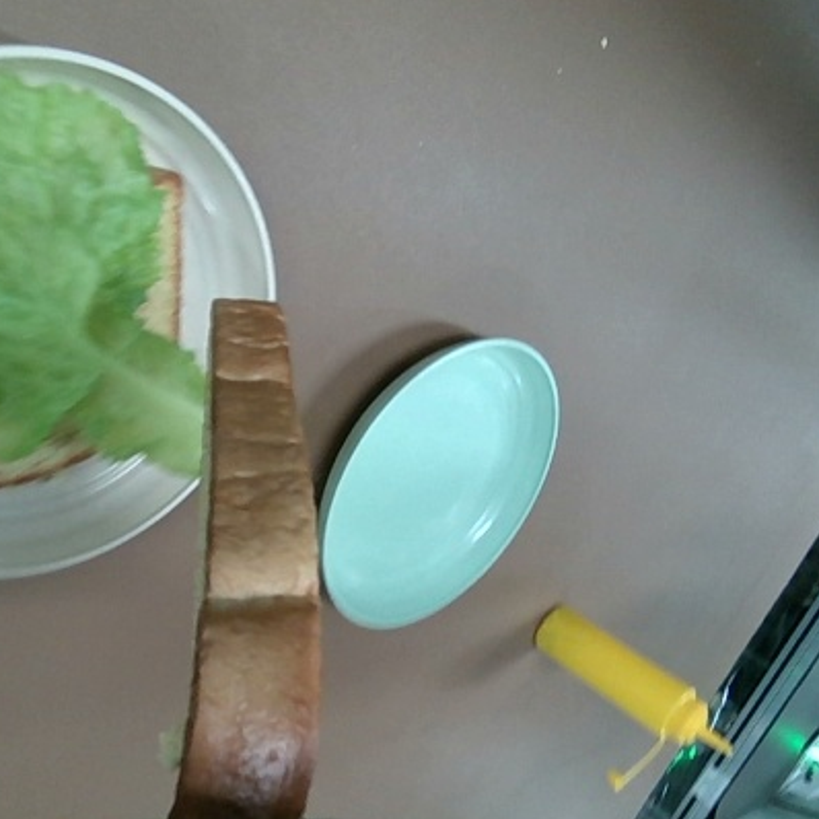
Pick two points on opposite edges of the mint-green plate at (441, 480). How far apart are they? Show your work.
Actual size ≈ 20.0 cm
Edges: (344, 617), (525, 345)
Size in the image = √((525 − 344)² + (617 − 345)²) = 327 px
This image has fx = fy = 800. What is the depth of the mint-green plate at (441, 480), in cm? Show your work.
Distance from the camera = focal length × actual size / size in the image = 800 × 20.0 / 327 = 48.9 cm
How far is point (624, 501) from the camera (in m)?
0.73
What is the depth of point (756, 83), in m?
0.54
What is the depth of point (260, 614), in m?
0.11
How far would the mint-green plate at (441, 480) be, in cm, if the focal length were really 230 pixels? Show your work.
Distance from the camera = focal length × actual size / size in the image = 230 × 20.0 / 327 = 14.1 cm
